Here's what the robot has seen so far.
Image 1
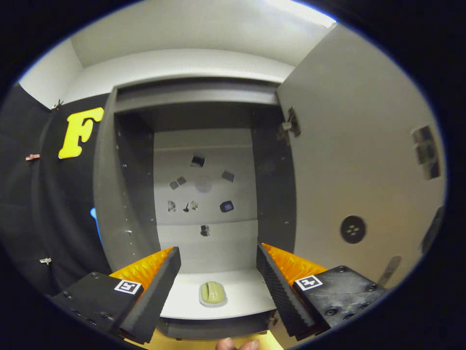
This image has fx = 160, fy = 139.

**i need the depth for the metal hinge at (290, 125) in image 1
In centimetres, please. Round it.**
Depth: 30 centimetres.

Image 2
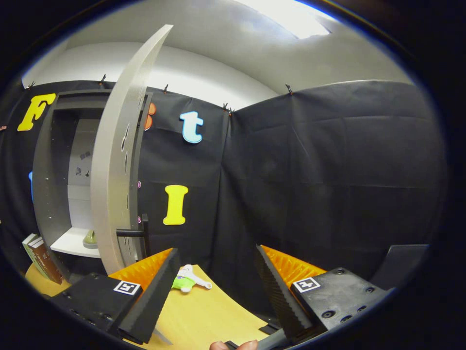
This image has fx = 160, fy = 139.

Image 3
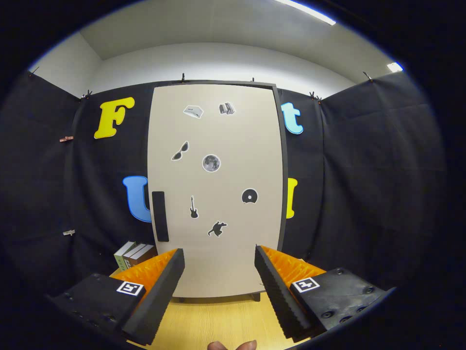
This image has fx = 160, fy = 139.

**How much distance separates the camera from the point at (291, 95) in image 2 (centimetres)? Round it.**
Roughly 87 centimetres.

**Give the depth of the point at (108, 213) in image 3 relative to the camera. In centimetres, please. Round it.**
Roughly 64 centimetres.

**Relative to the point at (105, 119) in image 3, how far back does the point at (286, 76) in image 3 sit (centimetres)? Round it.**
47 centimetres, approximately.

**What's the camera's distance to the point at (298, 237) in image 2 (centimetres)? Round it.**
Maybe 78 centimetres.

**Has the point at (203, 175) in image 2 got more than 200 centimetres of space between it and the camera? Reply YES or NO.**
NO

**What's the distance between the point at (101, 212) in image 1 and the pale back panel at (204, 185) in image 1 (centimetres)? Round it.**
roughly 35 centimetres

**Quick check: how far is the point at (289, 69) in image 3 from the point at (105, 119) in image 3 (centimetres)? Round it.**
Roughly 159 centimetres in a straight line.

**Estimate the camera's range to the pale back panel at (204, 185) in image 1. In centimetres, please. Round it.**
About 51 centimetres.

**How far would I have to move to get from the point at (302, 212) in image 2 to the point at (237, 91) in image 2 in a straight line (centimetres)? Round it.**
Looks like 150 centimetres.

